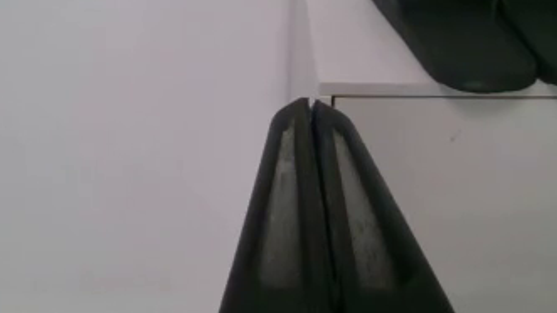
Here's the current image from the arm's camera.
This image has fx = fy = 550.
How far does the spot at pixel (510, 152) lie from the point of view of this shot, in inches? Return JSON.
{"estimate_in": 14.0}
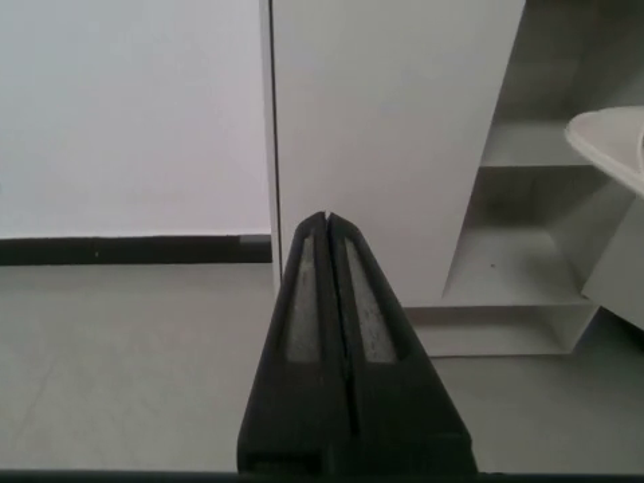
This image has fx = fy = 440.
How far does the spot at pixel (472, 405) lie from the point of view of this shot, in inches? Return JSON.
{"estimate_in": 26.8}
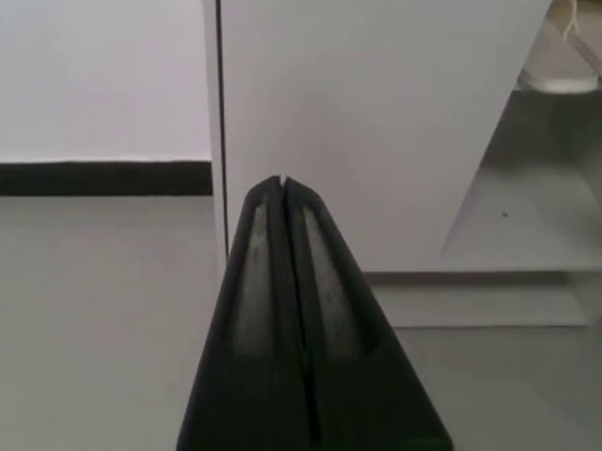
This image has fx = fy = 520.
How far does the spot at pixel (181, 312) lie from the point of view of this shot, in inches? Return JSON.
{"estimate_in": 25.9}
